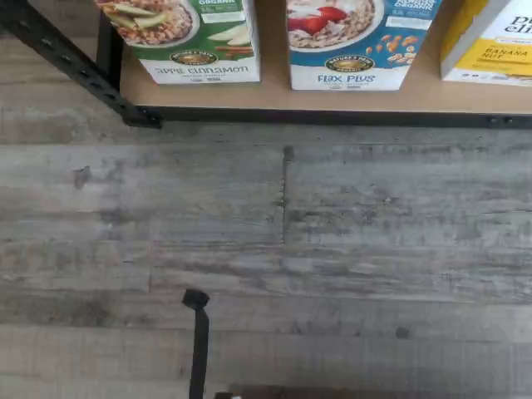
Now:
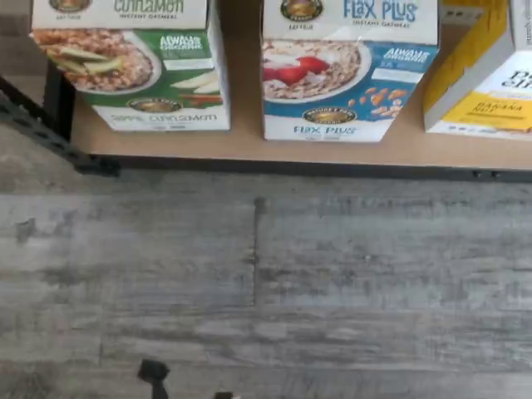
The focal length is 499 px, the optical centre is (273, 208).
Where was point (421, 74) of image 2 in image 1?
[429, 21]
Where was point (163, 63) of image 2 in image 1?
[201, 17]
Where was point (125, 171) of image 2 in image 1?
[167, 123]
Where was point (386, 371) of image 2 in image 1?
[403, 301]
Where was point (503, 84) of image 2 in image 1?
[506, 29]
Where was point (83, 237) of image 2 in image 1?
[132, 182]
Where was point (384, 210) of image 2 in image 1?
[404, 156]
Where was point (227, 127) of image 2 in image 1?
[257, 79]
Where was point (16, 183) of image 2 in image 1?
[72, 135]
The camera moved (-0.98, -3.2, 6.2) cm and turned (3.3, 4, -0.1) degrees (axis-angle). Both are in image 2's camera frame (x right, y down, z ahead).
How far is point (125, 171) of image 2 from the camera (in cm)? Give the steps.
Match in image 1: (167, 123)
Lens distortion: small
Corrected for the turn = (167, 123) rotated by (-3.3, -4, 0.1) degrees = (131, 151)
Parallax in y = 151 − 171 = -20 px
Pixels from centre = 151 − 208 = -57 px
Depth = (focal length × move down − pixels from centre × move ahead) ÷ parallax = (499 × (-3.2) − (-57) × 6.2) ÷ (-20) = (-1596.8 − (-353.4)) ÷ (-20) = -1243.4 ÷ (-20) = 62.2 cm
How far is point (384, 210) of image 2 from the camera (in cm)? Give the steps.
Match in image 1: (404, 156)
Lens distortion: small
Corrected for the turn = (404, 156) rotated by (-3.3, -4, 0.1) degrees = (367, 186)
Parallax in y = 186 − 210 = -24 px
Pixels from centre = 186 − 208 = -22 px
Depth = (focal length × move down − pixels from centre × move ahead) ÷ parallax = (499 × (-3.2) − (-22) × 6.2) ÷ (-24) = (-1596.8 − (-136.4)) ÷ (-24) = -1460.4 ÷ (-24) = 60.9 cm
